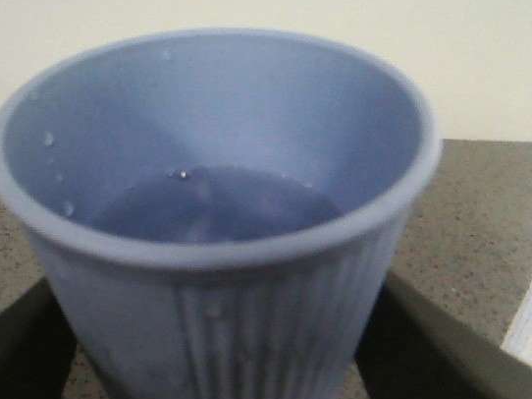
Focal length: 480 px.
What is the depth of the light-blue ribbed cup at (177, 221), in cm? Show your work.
Physical span ≈ 5.5 cm
Endpoints: (22, 221), (404, 221)
Apparent span = 404 − 22 = 382 px
Distance from the camera = focal length × physical span / apparent span = 480 × 5.5 / 382 = 6.9 cm
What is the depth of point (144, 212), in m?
0.125
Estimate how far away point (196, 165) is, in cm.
12.6
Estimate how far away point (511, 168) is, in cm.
34.0
